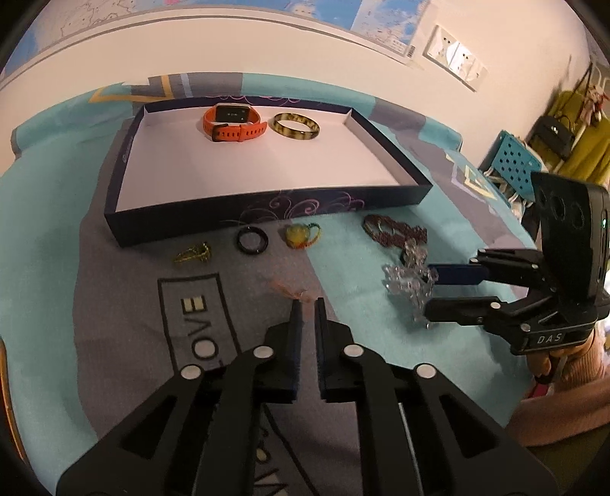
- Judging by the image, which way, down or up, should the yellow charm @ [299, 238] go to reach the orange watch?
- Up
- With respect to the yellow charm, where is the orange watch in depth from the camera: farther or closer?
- Farther
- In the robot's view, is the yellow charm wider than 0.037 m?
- No
